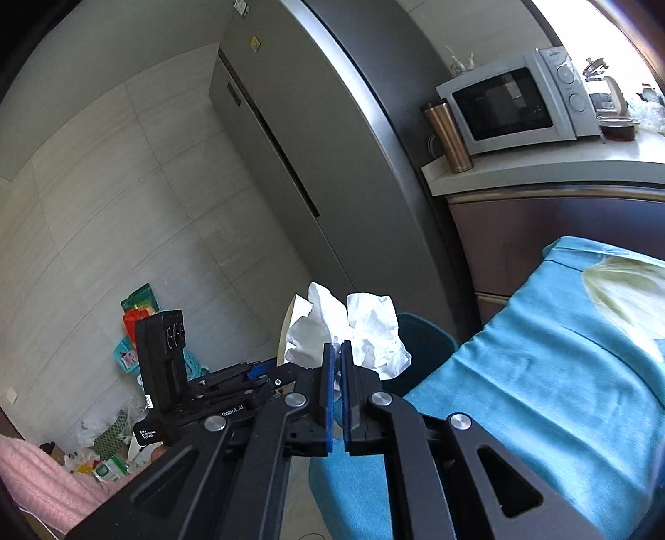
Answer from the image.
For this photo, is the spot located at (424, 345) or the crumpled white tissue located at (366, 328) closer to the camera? crumpled white tissue
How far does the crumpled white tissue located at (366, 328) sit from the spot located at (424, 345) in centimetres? 31.6
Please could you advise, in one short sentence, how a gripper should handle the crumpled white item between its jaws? Please close the jaws gently and lift it slowly, as it looks soft and could tear.
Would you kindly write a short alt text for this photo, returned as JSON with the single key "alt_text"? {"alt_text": "A tilted view of a kitchen, with black gripper jaws in front of crumpled white paper, a fridge, and a microwave on a counter."}
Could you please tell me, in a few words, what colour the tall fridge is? Dark grey.
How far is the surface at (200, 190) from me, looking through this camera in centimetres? 115.3
